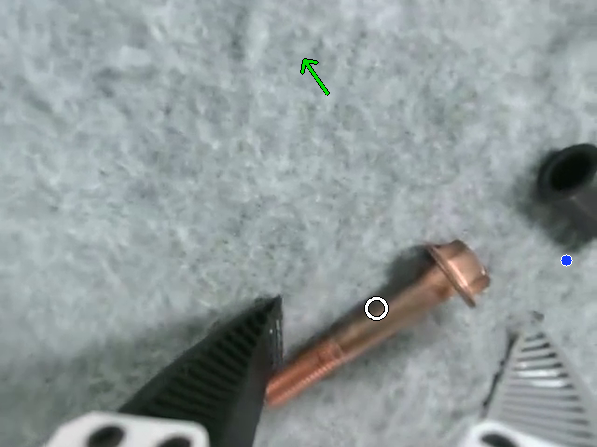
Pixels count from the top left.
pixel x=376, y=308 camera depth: 123 mm
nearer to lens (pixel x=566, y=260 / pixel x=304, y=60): Pixel x=304, y=60
